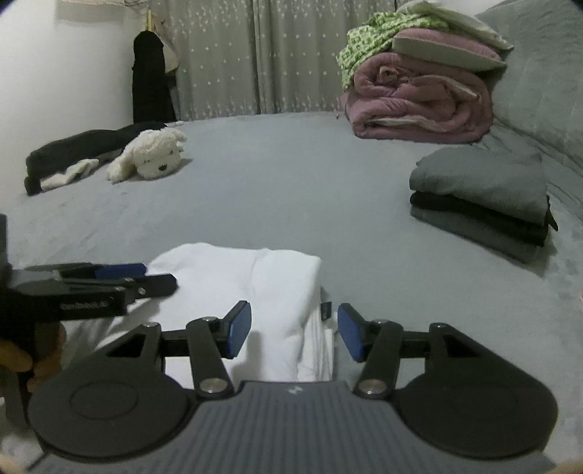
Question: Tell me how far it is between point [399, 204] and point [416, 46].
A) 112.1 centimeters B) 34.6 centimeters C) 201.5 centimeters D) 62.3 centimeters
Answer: D) 62.3 centimeters

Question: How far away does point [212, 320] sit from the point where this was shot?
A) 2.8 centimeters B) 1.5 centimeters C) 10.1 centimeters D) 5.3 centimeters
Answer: C) 10.1 centimeters

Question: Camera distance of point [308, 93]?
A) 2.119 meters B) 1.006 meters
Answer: A) 2.119 meters

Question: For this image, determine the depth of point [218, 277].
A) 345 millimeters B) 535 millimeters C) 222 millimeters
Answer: C) 222 millimeters

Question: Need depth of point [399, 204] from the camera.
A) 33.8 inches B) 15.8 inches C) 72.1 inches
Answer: B) 15.8 inches

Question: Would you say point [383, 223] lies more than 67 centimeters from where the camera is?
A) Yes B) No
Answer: B) No

